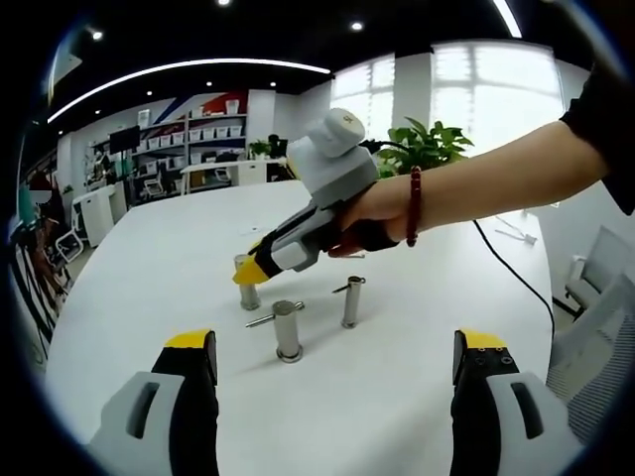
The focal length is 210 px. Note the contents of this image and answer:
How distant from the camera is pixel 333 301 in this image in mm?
261

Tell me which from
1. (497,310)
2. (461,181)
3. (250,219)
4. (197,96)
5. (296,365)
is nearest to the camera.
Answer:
(461,181)

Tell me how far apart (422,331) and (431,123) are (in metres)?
2.766

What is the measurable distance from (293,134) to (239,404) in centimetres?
592.8

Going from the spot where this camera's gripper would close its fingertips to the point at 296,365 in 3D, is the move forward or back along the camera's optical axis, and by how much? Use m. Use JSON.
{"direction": "forward", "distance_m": 0.056}

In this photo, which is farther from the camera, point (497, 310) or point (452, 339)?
point (497, 310)

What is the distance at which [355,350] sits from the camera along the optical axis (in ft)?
0.630

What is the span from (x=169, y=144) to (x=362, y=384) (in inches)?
215.53

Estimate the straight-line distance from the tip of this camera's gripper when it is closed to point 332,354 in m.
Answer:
0.089

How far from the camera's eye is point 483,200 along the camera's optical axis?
0.137 metres

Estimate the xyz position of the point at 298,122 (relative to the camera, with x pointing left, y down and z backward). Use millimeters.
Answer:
(879, -3224, -5034)

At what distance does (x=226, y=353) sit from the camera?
0.171 meters

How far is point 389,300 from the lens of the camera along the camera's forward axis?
0.875ft

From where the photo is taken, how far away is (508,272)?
0.333m

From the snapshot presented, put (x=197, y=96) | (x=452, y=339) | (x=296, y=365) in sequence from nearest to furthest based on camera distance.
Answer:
1. (x=296, y=365)
2. (x=452, y=339)
3. (x=197, y=96)

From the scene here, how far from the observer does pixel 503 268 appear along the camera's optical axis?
0.348 metres

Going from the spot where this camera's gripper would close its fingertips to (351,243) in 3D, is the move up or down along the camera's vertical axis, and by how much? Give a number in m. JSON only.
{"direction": "up", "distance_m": 0.056}

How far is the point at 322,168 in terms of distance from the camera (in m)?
0.162

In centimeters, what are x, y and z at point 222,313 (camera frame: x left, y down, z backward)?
(13.1, 8.9, -22.0)

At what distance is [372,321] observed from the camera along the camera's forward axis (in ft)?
0.758

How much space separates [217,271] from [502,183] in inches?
14.83

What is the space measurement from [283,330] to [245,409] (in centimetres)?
8.1

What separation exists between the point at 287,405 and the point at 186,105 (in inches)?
233.30

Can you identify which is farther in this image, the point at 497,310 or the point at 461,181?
the point at 497,310

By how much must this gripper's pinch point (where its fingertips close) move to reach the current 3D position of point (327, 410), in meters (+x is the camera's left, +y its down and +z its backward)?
(0.006, 0.080, -0.015)

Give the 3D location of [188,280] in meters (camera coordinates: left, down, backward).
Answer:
(0.221, 0.061, -0.268)

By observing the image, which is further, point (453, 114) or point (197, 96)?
point (197, 96)
